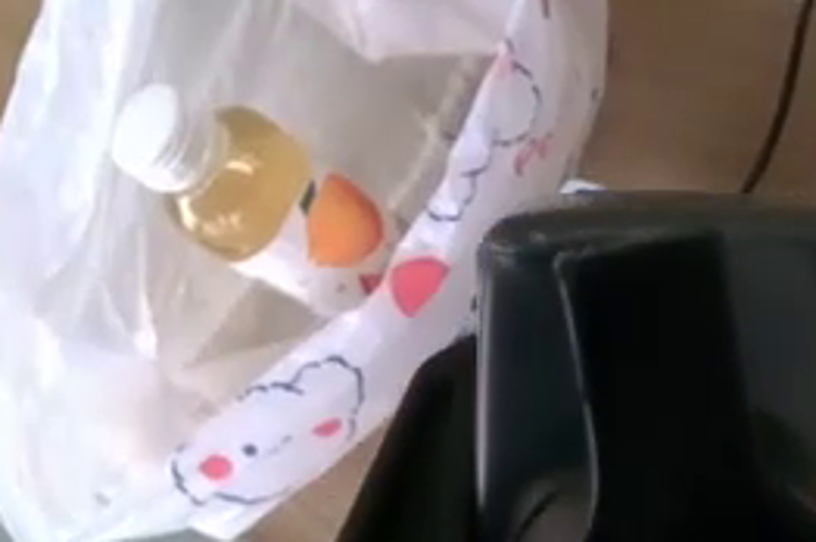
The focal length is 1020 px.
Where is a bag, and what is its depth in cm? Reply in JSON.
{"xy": [179, 397], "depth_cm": 50.9}
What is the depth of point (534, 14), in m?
0.39
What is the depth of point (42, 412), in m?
0.46
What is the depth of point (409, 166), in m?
0.55
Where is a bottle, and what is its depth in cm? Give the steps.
Pixel: (284, 222)
Endpoints: (212, 251), (287, 133)
Size in pixels = √((287 − 212)² + (251 − 133)²) = 140 px
Real size ≈ 5.8 cm
Depth = focal length × real size / size in pixels = 1020 × 5.8 / 140 = 42.3 cm
